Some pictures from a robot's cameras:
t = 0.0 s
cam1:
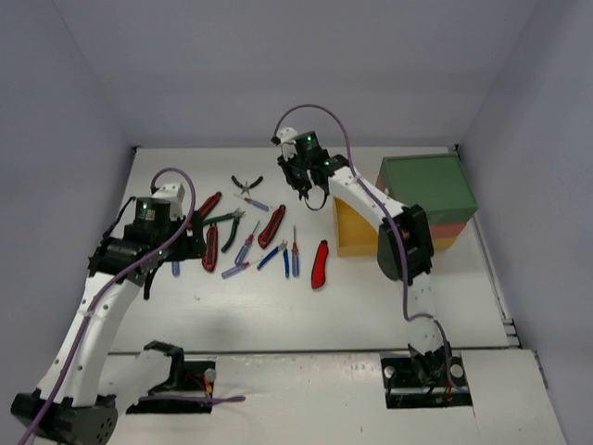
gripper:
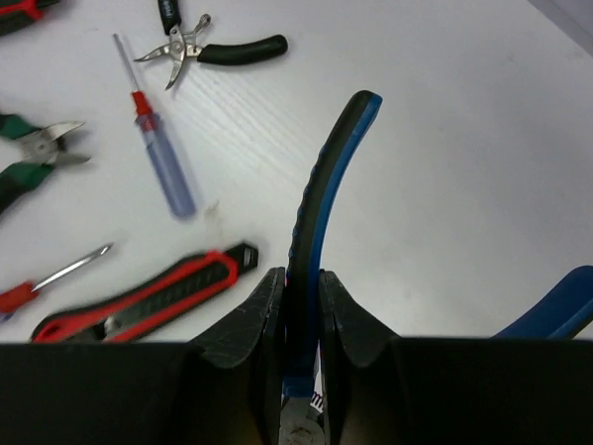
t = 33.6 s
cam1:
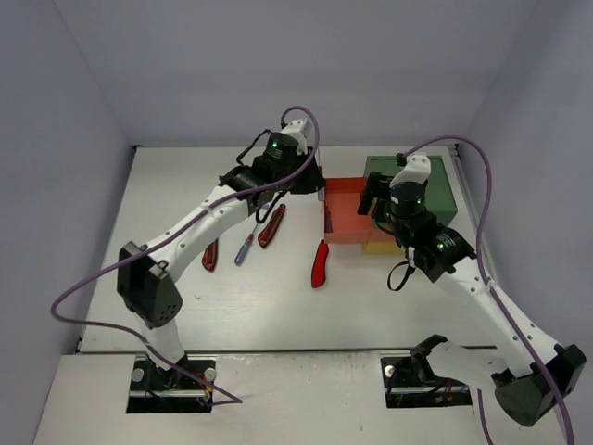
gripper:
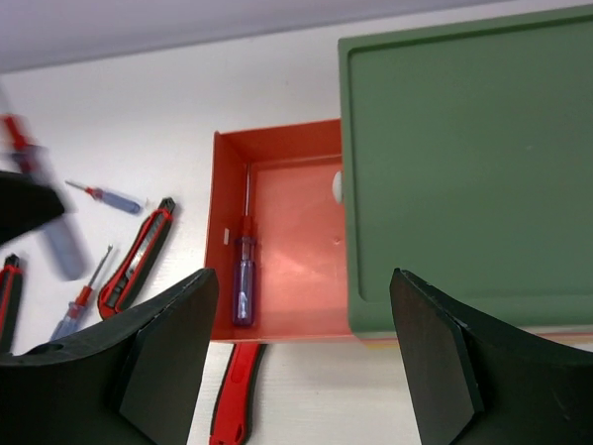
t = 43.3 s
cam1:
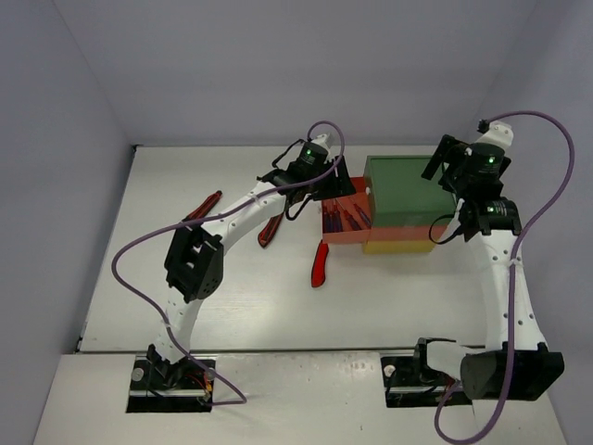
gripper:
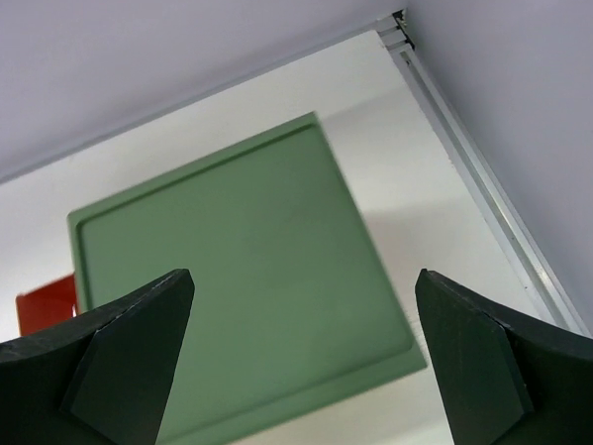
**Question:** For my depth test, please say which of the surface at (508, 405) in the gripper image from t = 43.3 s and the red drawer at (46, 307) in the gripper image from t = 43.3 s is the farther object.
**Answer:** the red drawer at (46, 307) in the gripper image from t = 43.3 s

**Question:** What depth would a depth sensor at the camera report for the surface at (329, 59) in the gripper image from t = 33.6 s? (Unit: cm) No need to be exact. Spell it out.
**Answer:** fifty-two centimetres

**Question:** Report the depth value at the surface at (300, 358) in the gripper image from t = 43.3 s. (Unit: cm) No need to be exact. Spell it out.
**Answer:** twenty-three centimetres

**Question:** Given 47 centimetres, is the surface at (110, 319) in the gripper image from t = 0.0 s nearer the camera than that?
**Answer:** yes

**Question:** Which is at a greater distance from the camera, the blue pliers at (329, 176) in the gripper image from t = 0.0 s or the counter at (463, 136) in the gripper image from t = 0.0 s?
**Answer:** the counter

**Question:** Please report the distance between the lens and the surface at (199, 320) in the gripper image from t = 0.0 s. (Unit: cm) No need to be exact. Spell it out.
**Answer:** twenty-six centimetres

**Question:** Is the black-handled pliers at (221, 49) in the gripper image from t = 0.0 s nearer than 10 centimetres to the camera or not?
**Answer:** no

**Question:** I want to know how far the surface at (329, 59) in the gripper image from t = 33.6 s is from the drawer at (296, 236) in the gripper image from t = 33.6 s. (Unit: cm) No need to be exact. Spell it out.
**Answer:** twenty-eight centimetres

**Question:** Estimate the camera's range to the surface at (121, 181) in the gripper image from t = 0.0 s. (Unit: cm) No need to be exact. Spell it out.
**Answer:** twenty-six centimetres

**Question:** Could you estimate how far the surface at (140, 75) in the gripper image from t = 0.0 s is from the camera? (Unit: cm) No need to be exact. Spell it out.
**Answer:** twenty-six centimetres

